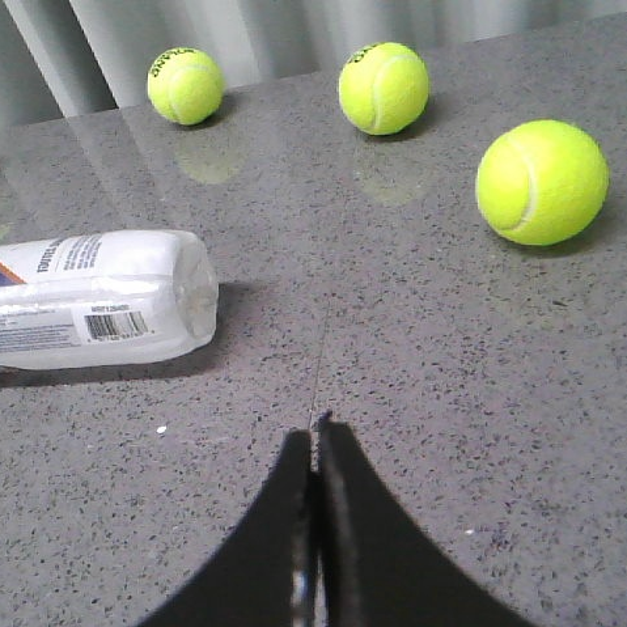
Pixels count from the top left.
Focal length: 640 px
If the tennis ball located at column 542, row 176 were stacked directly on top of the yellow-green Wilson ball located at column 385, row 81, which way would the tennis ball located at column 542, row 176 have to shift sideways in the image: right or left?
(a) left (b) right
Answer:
(a) left
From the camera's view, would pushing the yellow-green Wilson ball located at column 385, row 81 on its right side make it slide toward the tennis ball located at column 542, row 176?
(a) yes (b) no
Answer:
(b) no
